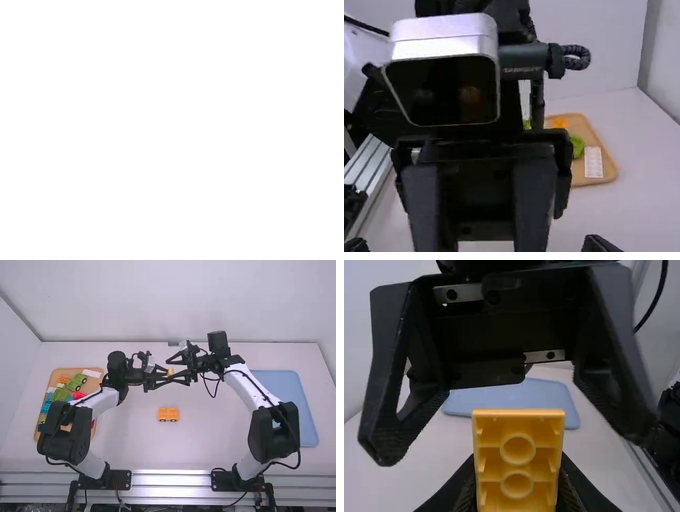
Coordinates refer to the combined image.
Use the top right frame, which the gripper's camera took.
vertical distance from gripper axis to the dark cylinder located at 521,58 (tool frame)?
59 mm up.
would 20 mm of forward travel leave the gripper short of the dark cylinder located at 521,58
yes
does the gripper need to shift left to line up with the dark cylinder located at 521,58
no
